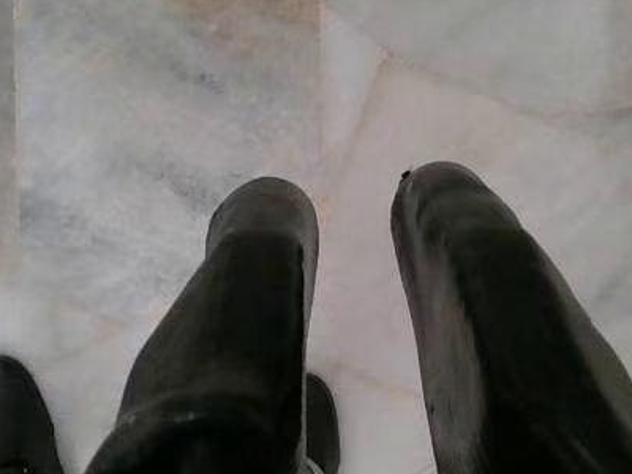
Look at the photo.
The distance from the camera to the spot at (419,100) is 641 millimeters.
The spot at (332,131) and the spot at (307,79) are 58 millimeters apart.
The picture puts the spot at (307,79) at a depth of 645 millimeters.
